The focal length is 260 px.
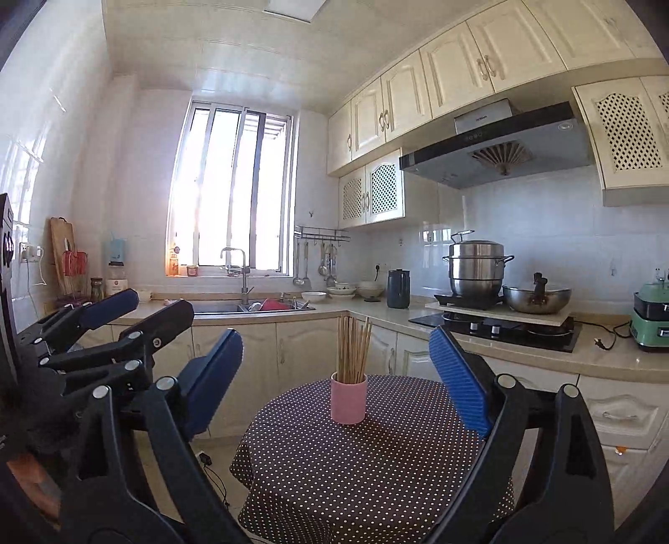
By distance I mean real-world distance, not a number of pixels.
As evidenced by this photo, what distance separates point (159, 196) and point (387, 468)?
175.5 cm

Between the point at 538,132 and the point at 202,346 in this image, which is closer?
the point at 538,132

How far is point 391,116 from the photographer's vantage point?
4.267ft

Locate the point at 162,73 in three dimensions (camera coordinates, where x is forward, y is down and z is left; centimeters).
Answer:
(111.8, -126.9, 119.6)

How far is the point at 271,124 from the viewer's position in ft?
6.06

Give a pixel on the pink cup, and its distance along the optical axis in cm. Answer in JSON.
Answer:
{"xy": [349, 399], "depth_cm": 46.7}

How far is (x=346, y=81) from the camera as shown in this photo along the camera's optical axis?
1.53m

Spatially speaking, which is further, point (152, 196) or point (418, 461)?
point (152, 196)

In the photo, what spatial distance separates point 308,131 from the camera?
1.90m

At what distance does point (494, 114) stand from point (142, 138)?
6.665 feet

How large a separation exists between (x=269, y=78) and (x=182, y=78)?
2.138 ft

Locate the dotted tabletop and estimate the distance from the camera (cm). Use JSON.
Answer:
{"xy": [376, 473], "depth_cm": 31.2}

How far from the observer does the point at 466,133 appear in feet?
2.70

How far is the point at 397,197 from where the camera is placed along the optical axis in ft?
4.72

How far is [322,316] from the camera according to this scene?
131.8 cm

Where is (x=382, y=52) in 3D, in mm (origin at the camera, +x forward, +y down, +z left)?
(1208, -1273, -288)

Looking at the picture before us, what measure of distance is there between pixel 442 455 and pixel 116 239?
1.74m

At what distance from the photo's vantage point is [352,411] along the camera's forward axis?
46.8 cm

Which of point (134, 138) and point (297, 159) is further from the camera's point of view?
point (297, 159)
